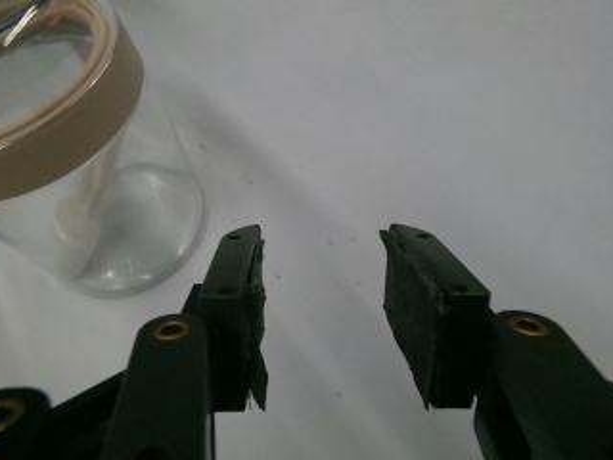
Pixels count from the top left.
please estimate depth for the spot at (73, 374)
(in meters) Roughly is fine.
It's 0.16 m away.

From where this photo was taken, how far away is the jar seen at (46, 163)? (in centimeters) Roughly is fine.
12 cm.

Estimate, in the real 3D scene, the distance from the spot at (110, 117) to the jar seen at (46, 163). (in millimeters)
Somewhere around 24 mm.

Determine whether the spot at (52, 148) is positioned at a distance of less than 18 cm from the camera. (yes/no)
yes

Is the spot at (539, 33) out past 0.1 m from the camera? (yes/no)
yes

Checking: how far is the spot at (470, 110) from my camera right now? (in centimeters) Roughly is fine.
Close to 21 cm.

